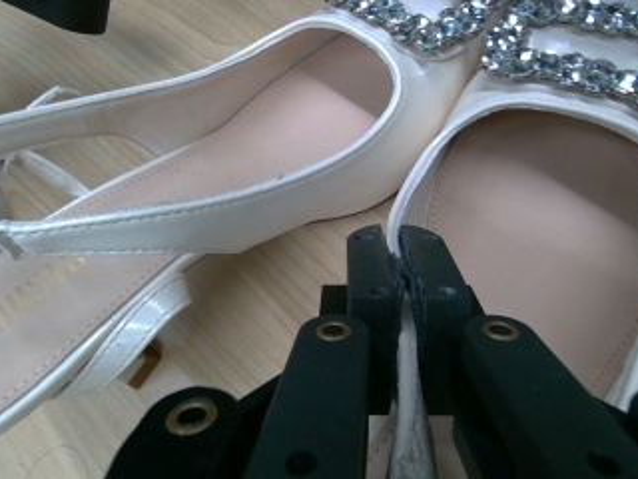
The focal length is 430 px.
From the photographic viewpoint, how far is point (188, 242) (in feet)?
0.313

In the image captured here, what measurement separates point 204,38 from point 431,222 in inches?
6.21

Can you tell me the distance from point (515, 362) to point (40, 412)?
0.652ft

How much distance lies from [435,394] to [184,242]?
59 mm

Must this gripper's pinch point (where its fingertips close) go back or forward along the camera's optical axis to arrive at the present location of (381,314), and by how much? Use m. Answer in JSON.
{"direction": "back", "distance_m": 0.034}

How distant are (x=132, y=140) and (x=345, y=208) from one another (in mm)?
74

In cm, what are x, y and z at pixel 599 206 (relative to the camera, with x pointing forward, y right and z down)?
(12.4, 8.5, -1.0)

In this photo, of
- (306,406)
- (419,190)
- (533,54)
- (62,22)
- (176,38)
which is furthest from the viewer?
(176,38)

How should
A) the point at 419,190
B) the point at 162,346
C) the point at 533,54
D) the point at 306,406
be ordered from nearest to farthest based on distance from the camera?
1. the point at 306,406
2. the point at 533,54
3. the point at 419,190
4. the point at 162,346

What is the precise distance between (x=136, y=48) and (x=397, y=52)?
0.175 m

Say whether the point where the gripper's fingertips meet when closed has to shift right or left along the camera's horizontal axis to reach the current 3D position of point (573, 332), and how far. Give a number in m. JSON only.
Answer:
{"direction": "right", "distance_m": 0.051}

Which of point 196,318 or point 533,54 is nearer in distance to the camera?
point 533,54

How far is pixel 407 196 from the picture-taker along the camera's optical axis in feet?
0.390

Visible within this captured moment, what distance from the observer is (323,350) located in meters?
0.067

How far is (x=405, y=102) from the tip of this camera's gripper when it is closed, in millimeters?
43

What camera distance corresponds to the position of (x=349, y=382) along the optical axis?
6.0cm

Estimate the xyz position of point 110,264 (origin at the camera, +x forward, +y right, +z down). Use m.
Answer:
(0.111, -0.051, 0.006)

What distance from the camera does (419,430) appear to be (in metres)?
0.073

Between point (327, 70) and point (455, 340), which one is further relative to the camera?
point (327, 70)

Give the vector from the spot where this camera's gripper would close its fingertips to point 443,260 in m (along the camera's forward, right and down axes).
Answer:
(-0.024, 0.007, -0.002)

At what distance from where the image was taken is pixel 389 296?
7.7cm

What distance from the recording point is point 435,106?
0.124 metres

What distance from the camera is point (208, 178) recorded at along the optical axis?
0.152 m

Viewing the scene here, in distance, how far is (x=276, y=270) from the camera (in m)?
0.171

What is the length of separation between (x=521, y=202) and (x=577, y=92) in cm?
4.8

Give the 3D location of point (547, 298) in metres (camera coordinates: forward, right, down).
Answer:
(0.121, 0.067, 0.017)

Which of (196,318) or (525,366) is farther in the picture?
(196,318)
